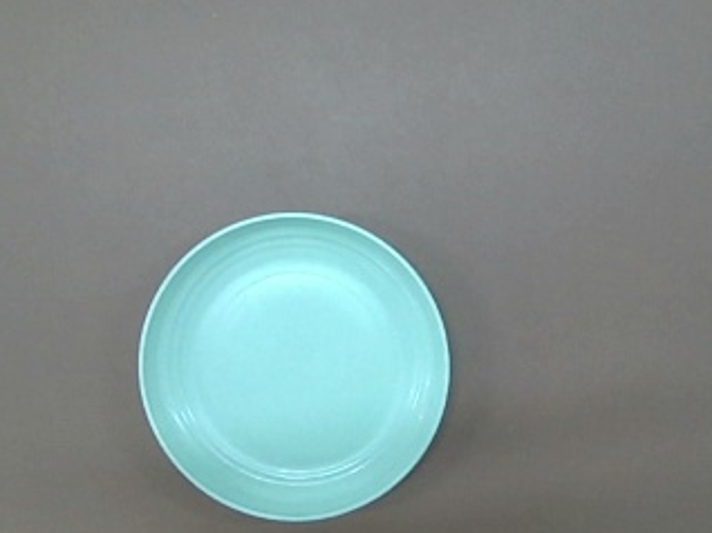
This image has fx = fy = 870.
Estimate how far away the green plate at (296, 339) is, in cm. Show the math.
Real size ≈ 19.7 cm
Edges: (139, 367), (448, 367)
Apparent size = 448 - 139 = 309 px
Distance from the camera = focal length × real size / apparent size = 870 × 19.7 / 309 = 55.5 cm
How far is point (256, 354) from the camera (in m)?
0.571
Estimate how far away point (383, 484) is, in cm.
55.7
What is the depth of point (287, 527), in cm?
58.6
